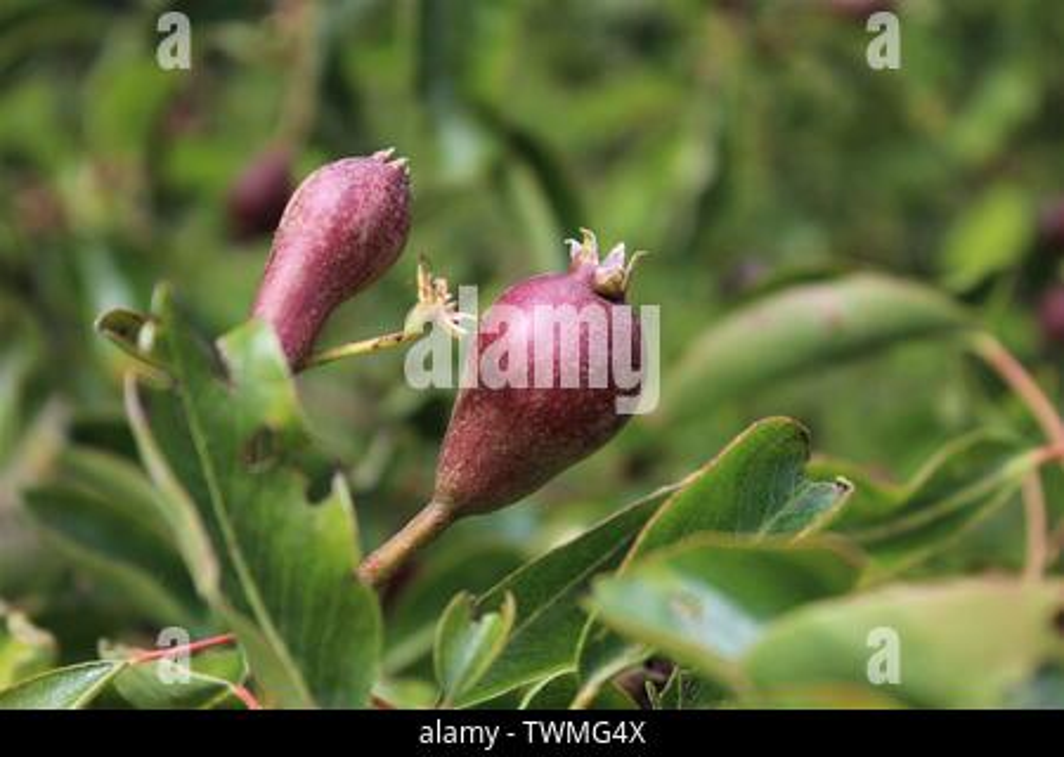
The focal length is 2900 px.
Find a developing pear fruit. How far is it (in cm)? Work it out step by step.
Location: (533, 396)
Edge pixels: (379, 583), (634, 256)
Apparent size = √((634 - 379)² + (583 - 256)²) = 415 px
Physical size ≈ 4.3 cm
Depth = focal length · physical size / apparent size = 2900 · 4.3 / 415 = 30.0 cm
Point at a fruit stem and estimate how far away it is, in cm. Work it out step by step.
Location: (362, 348)
Edge pixels: (303, 363), (422, 332)
Apparent size = √((422 - 303)² + (363 - 332)²) = 123 px
Physical size ≈ 1.3 cm
Depth = focal length · physical size / apparent size = 2900 · 1.3 / 123 = 30.7 cm
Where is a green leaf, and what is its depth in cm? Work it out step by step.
Location: (258, 514)
Edge pixels: (164, 292), (339, 703)
Apparent size = √((339 - 164)² + (703 - 292)²) = 447 px
Physical size ≈ 4.8 cm
Depth = focal length · physical size / apparent size = 2900 · 4.8 / 447 = 31.1 cm
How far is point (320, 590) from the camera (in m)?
0.310
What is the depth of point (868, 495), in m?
0.374
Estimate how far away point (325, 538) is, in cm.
30.9
